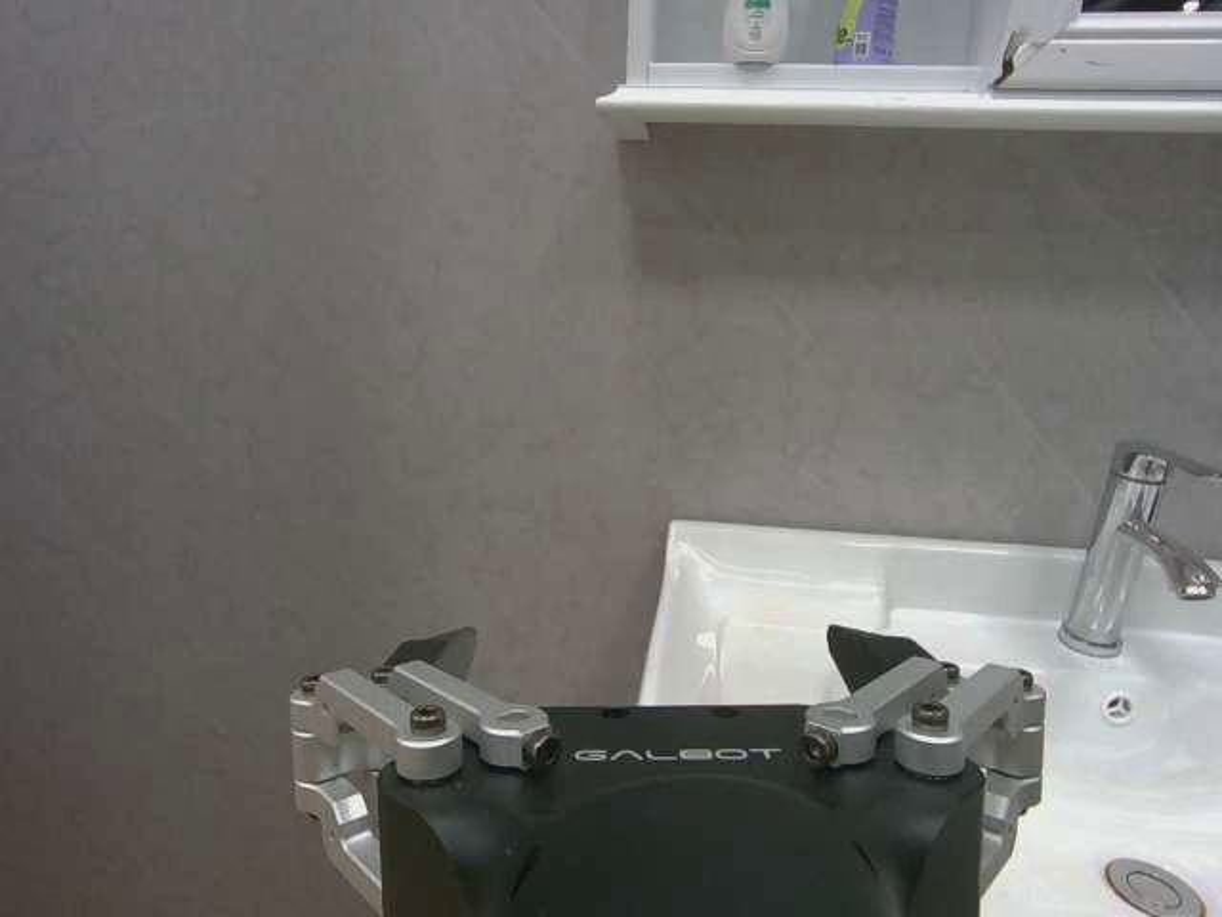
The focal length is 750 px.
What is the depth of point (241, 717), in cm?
91.0
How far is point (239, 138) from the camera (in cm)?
71.3
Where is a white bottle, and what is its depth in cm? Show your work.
Position in the image: (757, 29)
Edge pixels: (724, 32), (787, 32)
Apparent size = 787 - 724 = 63 px
Physical size ≈ 4.8 cm
Depth = focal length · physical size / apparent size = 750 · 4.8 / 63 = 57.1 cm
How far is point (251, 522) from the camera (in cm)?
83.1
